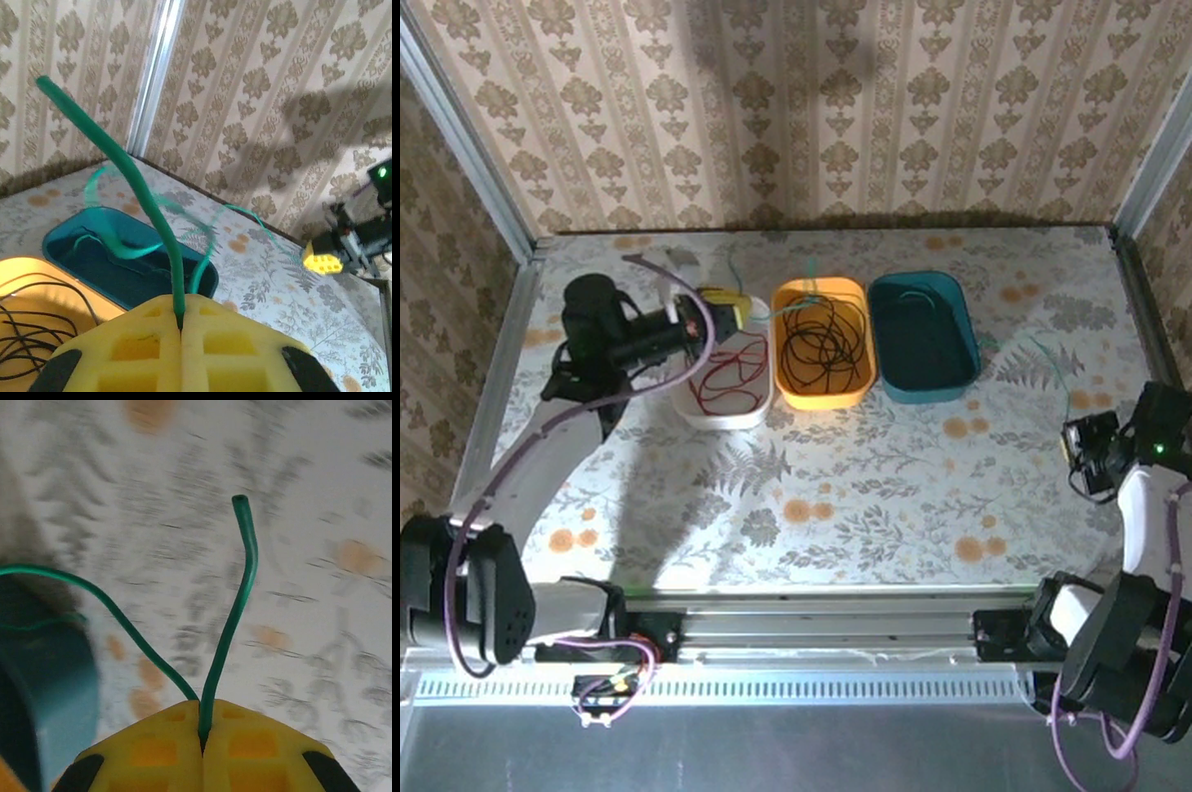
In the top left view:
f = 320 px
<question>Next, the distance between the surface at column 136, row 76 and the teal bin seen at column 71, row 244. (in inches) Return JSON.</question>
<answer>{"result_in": 19.1}</answer>
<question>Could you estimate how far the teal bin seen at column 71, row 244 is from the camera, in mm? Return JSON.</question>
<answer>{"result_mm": 484}</answer>
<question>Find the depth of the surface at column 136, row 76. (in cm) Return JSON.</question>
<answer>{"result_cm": 79.1}</answer>
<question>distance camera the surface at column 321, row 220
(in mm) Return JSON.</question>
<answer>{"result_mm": 782}</answer>
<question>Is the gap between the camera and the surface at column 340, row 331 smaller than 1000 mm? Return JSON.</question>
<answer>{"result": true}</answer>
